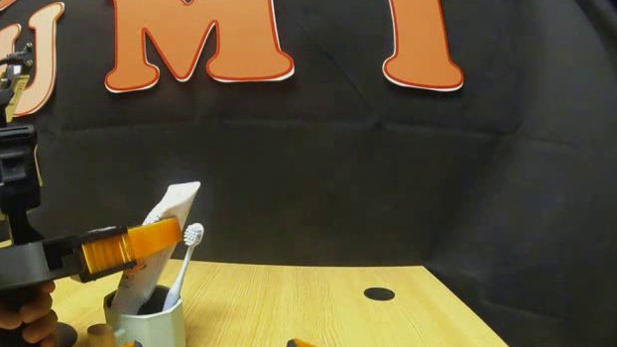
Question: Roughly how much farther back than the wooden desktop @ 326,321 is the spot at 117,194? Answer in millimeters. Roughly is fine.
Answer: Approximately 177 millimetres.

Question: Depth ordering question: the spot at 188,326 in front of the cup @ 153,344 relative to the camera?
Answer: No.

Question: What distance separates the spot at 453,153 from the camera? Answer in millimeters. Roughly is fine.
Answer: Somewhere near 524 millimetres.

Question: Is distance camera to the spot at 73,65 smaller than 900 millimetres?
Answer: Yes.

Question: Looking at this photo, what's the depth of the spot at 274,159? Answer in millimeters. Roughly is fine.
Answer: Looks like 534 millimetres.

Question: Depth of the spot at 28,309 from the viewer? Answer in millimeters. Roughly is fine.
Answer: I'd estimate 129 millimetres.

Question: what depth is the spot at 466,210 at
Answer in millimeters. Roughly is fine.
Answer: 548 millimetres or so.

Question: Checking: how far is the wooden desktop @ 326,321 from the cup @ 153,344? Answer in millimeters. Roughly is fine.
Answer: About 232 millimetres, straight-line.

